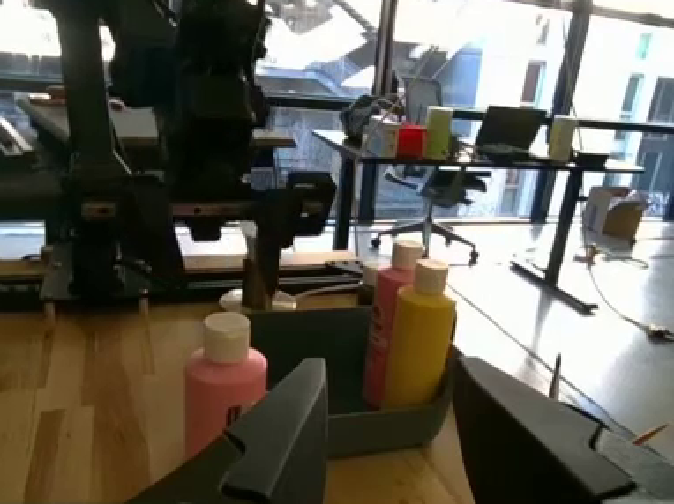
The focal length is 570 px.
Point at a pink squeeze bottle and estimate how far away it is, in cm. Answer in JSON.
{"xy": [396, 277], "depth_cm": 50.7}
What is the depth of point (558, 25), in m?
3.958
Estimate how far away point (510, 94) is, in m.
4.031
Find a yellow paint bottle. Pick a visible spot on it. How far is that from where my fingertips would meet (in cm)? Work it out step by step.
Where the fingertips would meet: pixel (401, 376), depth ≈ 10.9 cm
Yellow paint bottle: pixel (419, 339), depth ≈ 47.2 cm
Ahead = object depth - fingertip depth = 47.2 - 10.9 = 36.3 cm
Right of the fingertips ≈ 4.9 cm
Down from the fingertips ≈ 3.1 cm
Straight-line distance = √(ahead² + right² + down²) = √(36.3² + 4.9² + 3.1²) = 36.8 cm
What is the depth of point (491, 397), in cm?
8.6
